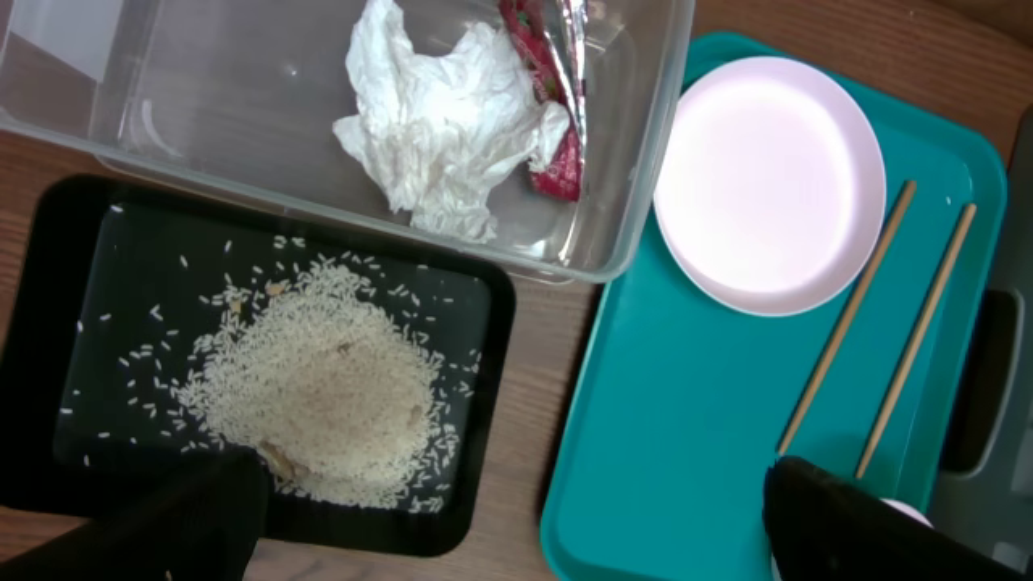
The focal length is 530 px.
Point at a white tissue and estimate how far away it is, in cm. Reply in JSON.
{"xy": [449, 123], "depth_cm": 32.7}
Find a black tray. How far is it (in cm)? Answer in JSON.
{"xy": [87, 280], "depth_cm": 31.9}
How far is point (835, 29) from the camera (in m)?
0.409
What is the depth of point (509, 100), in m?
0.344
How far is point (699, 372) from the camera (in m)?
0.391
